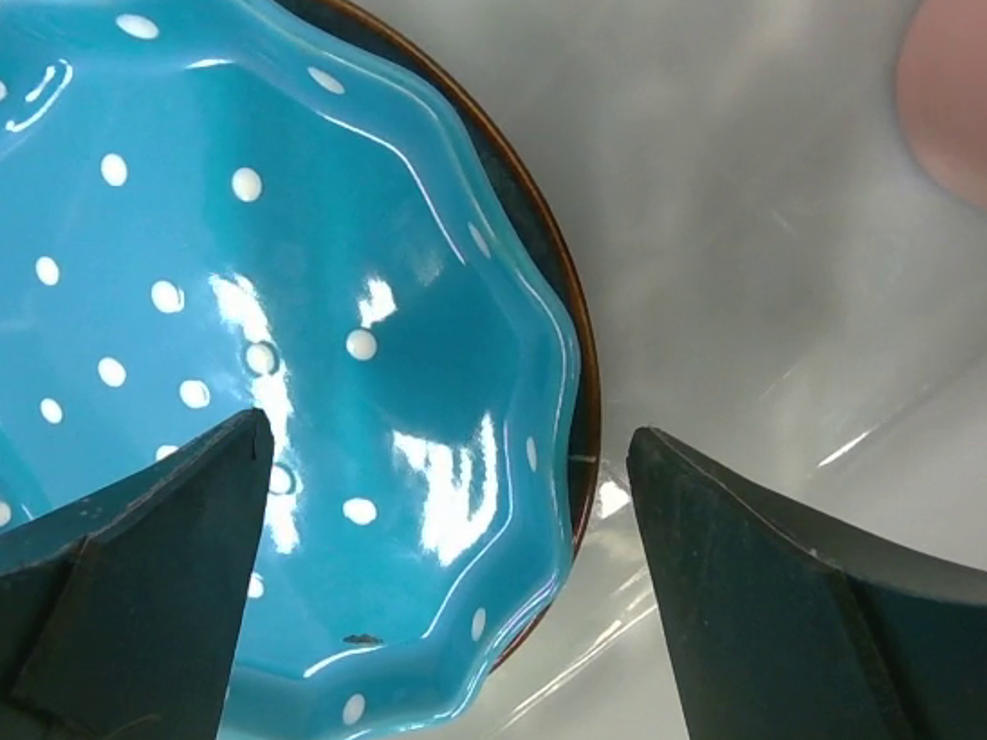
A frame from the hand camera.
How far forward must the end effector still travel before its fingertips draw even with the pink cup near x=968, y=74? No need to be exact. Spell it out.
Fifty-six millimetres
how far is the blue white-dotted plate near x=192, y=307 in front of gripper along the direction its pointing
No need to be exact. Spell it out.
Forty millimetres
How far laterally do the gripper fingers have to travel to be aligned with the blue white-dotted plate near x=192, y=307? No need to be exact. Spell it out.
Sixty-two millimetres to the left
